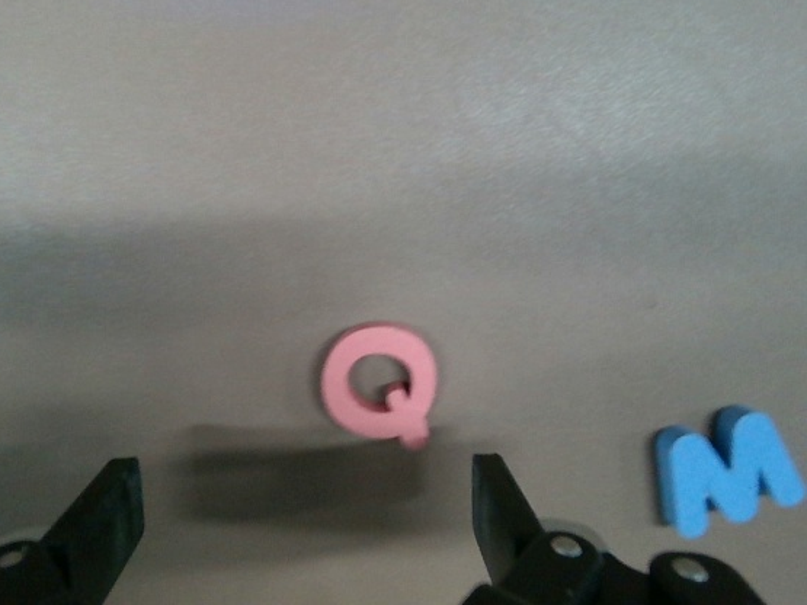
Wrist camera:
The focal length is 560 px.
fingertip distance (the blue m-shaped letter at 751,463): 13 cm
